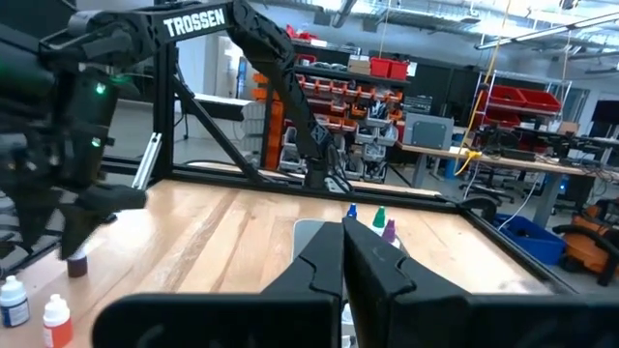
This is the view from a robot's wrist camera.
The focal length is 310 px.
Prompt: Please estimate the real-world length of the white cap at (56, 315), taking its longest visible dimension. (in centimetres)
Response: 2.7

